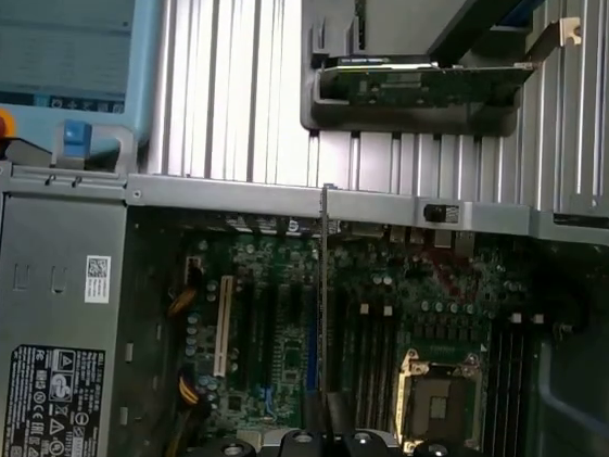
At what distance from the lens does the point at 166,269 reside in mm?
324

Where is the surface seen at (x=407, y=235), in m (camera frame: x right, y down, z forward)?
(0.091, 0.006, 0.382)

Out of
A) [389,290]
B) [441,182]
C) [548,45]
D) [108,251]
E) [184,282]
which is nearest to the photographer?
[108,251]

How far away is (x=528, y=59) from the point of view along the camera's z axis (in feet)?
1.100

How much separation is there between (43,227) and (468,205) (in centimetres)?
23.3

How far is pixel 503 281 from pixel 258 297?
22.4 centimetres

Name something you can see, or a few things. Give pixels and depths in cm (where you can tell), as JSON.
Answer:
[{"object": "motherboard", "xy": [280, 338], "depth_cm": 37.8}, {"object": "ram", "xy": [322, 293]}]

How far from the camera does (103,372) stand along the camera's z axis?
224 mm

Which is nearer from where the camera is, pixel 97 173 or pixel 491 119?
pixel 97 173

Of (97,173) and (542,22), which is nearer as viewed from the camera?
(97,173)

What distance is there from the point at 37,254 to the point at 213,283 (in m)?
0.163

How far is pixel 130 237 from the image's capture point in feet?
0.782

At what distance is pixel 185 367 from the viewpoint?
1.194 feet

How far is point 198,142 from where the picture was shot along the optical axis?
397mm

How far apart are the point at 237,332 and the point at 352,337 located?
0.337 ft

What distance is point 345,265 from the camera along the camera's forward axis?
0.387 m

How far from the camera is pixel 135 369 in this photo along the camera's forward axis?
10.38 inches

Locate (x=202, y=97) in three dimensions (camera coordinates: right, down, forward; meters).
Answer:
(-0.096, -0.123, 0.401)
